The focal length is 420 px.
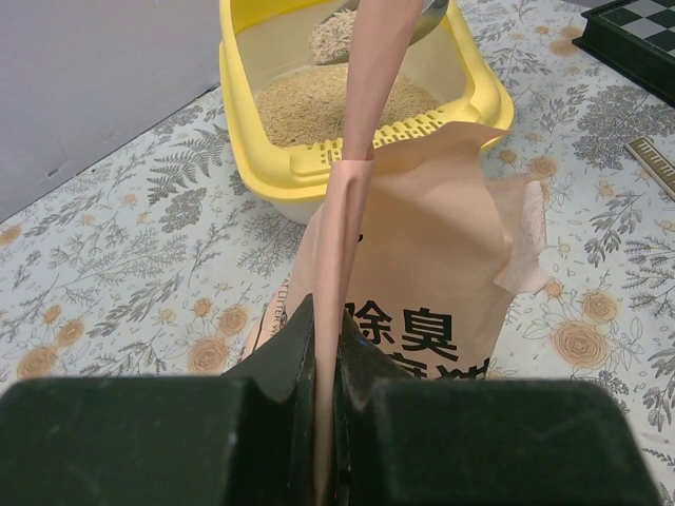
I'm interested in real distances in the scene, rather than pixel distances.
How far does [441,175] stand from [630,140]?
0.457 m

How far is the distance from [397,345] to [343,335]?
0.068 m

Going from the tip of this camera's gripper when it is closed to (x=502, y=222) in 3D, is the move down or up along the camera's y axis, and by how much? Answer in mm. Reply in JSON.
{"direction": "up", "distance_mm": 29}

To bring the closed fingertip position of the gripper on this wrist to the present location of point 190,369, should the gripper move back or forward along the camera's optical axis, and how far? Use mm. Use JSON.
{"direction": "forward", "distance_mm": 234}

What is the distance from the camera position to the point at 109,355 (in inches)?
15.93

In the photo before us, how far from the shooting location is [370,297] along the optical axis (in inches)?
6.10

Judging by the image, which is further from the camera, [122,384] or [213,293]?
[213,293]

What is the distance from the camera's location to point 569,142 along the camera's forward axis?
47.0 centimetres

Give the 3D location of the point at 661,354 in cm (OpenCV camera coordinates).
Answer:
(26.7, 7.9, 32.8)

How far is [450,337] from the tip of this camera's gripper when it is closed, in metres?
0.049

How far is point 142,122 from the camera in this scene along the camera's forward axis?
629 millimetres

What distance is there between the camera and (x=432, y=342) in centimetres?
15.9

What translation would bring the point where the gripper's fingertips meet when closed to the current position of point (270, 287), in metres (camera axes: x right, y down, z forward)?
(-0.058, 0.013, 0.271)

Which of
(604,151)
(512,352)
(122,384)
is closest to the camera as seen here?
(122,384)

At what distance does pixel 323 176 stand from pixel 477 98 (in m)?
0.160

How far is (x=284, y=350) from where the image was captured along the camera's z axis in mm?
94

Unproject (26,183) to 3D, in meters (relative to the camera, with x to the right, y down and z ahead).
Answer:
(-0.420, -0.101, 0.567)

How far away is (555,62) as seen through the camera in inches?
21.81

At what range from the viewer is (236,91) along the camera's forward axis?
415 mm

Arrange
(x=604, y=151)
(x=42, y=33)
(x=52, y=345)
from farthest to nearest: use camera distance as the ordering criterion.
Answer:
(x=42, y=33), (x=604, y=151), (x=52, y=345)

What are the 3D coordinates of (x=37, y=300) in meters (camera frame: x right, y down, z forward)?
(-0.327, 0.049, 0.458)

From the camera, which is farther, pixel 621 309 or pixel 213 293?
pixel 213 293

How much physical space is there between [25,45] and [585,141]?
26.25 inches

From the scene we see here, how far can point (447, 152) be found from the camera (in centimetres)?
13.0

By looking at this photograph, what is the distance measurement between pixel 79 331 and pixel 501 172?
0.484 metres

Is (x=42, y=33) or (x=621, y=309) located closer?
(x=621, y=309)

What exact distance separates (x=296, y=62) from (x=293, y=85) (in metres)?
0.043
